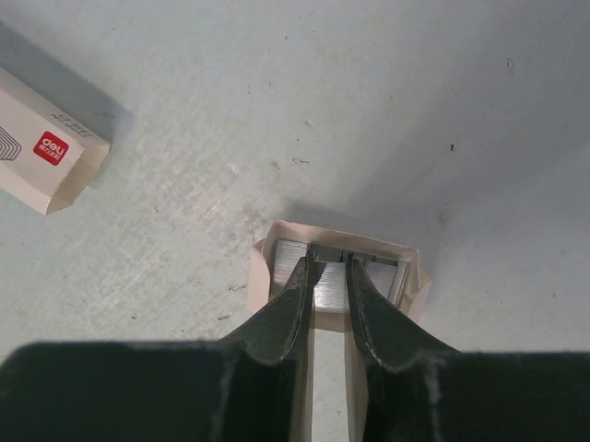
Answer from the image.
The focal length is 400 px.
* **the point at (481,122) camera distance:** 124mm
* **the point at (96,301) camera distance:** 187mm
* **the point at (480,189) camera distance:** 133mm
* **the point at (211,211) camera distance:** 156mm
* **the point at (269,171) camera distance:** 145mm
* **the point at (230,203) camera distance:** 153mm
